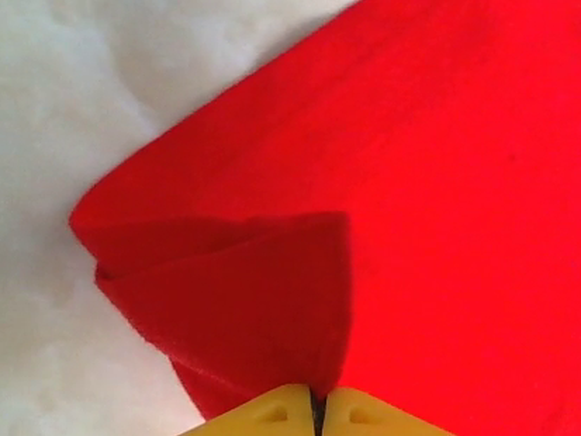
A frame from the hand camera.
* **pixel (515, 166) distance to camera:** 21.3 cm
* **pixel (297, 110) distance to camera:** 15.3 cm
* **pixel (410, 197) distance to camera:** 18.1 cm
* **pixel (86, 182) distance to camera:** 12.1 cm
